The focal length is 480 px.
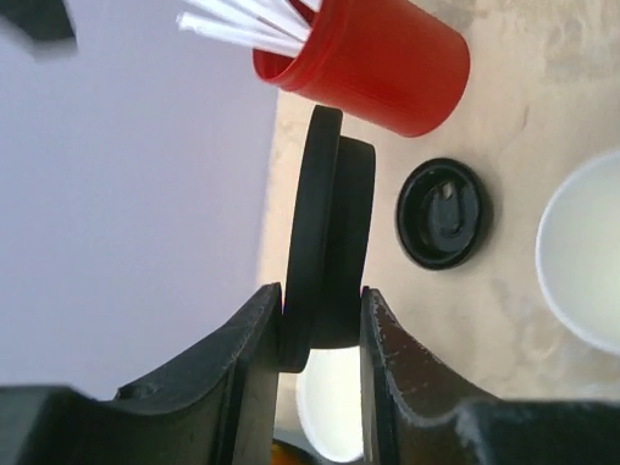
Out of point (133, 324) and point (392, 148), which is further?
point (133, 324)

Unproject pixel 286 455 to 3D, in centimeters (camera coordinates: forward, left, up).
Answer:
(45.6, 2.2, -21.1)

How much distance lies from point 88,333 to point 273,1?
0.391m

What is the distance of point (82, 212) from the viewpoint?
0.535m

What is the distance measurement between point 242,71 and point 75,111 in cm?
22.3

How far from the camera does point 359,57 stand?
1.122ft

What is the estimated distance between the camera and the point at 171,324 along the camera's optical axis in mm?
582

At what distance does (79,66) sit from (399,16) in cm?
37.9

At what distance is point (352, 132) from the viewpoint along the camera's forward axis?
514 millimetres

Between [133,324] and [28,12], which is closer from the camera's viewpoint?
[28,12]

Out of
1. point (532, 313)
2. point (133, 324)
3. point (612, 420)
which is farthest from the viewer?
point (133, 324)

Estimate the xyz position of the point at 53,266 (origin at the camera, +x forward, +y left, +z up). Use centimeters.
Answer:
(51.6, 26.7, -3.5)

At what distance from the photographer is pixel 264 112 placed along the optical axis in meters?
0.673

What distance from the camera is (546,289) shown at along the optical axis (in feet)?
0.704

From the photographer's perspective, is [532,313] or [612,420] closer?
[612,420]

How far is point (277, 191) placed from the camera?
630mm

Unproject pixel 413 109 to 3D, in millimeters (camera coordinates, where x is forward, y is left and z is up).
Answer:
(391, -86, 103)

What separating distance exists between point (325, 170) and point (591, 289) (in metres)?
0.175

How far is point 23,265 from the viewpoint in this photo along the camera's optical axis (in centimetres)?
50.1

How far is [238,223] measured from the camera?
63.9cm

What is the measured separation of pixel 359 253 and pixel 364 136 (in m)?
0.382

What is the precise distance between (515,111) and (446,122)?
0.068 m

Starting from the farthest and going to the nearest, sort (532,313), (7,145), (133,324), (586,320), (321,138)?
(133,324)
(7,145)
(532,313)
(586,320)
(321,138)
